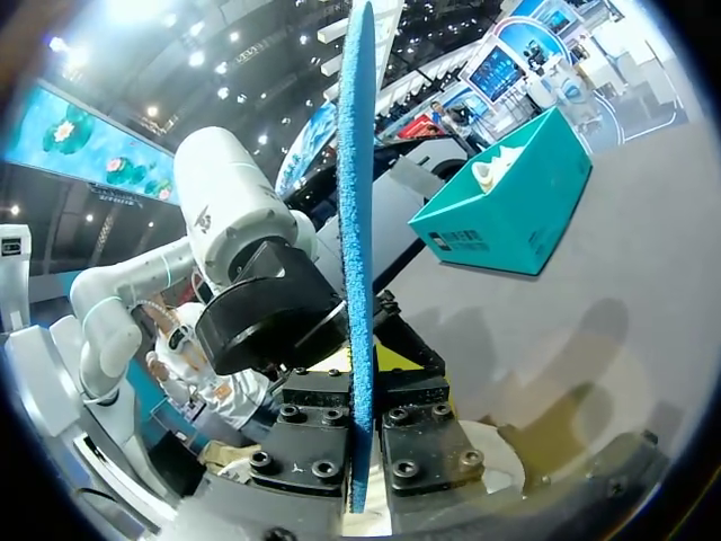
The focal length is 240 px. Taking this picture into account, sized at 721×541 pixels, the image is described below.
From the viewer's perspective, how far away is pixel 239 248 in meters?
0.17

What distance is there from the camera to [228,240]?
160mm

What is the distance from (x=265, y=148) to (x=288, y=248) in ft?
19.65

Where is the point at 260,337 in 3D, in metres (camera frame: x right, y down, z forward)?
(-0.053, 0.039, 0.108)

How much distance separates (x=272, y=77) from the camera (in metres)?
4.02

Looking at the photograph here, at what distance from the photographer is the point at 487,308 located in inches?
12.77

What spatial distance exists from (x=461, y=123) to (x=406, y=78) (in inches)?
87.93

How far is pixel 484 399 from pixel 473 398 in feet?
0.06

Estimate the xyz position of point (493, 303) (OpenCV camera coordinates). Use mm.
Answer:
(193, 66, 320)

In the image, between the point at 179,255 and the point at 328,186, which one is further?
the point at 328,186

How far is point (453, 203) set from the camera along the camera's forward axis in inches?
24.80

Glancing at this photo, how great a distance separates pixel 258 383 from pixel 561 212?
4.517 ft

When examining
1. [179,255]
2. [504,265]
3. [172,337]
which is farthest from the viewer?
[172,337]

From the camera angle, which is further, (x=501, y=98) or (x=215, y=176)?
(x=501, y=98)

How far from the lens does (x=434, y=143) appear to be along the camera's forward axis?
2621mm

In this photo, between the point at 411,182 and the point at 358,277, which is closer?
the point at 358,277

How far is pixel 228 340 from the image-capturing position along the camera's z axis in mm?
96

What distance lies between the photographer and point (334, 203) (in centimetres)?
269.6

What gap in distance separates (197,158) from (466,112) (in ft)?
22.05

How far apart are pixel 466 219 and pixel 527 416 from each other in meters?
0.28

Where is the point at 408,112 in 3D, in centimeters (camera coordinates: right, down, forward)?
(115.1, -400.8, 554.9)

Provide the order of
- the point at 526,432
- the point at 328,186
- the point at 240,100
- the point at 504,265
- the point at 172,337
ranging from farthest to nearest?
the point at 240,100 → the point at 328,186 → the point at 172,337 → the point at 504,265 → the point at 526,432

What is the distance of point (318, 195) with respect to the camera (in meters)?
2.63
